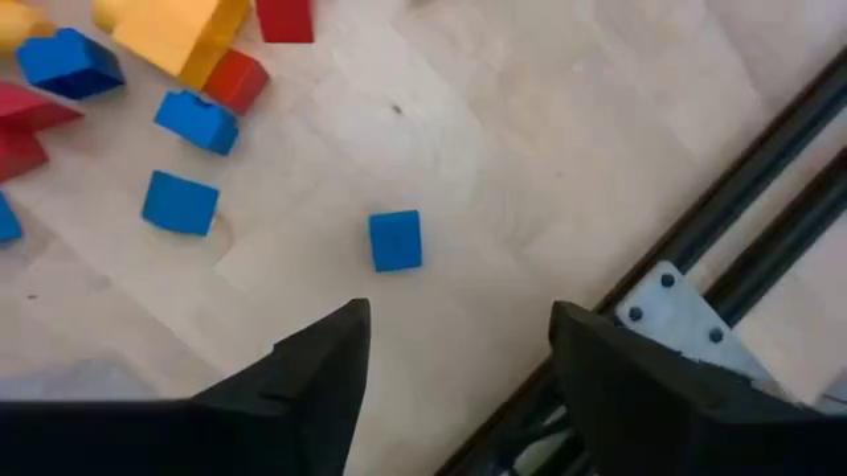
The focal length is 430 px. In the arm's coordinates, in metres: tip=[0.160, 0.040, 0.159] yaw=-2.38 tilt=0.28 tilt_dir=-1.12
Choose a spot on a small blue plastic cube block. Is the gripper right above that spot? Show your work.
Small blue plastic cube block: pixel (395, 241)
Going straight down, the gripper lands at: (418, 243)
Offset right in the image ≈ -0.015 m
Offset up in the image ≈ 0.002 m
Image right, in the arm's axes = (cos(yaw), sin(yaw)) = (cos(-2.38), sin(-2.38)) = (-0.724, -0.690)
Image up, in the arm's axes = (-sin(yaw), cos(yaw)) = (0.690, -0.724)
Move = offset right × image right + offset up × image up = -0.015 × (-0.724, -0.690) + 0.002 × (0.690, -0.724) = (0.012, 0.009) m
New position = tip + move = (0.160, 0.040) + (0.012, 0.009) = (0.172, 0.049) m
Length of the move = √(0.012² + 0.009²) = 0.015 m
Lined up (within 0.02 m)? 0.015 < 0.02, so yes
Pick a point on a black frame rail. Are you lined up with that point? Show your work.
Black frame rail: pixel (741, 251)
Going straight down, the gripper lands at: (418, 243)
Offset right in the image ≈ 0.238 m
Offset up in the image ≈ -0.010 m
Image right, in the arm's axes = (cos(yaw), sin(yaw)) = (cos(-2.38), sin(-2.38)) = (-0.724, -0.690)
Image up, in the arm's axes = (-sin(yaw), cos(yaw)) = (0.690, -0.724)
Move = offset right × image right + offset up × image up = 0.238 × (-0.724, -0.690) + (-0.010) × (0.690, -0.724) = (-0.179, -0.157) m
New position = tip + move = (0.160, 0.040) + (-0.179, -0.157) = (-0.019, -0.117) m
Length of the move = √((-0.179)² + (-0.157)²) = 0.238 m
Lined up (within 0.02 m)? 0.238 ≥ 0.02, so no
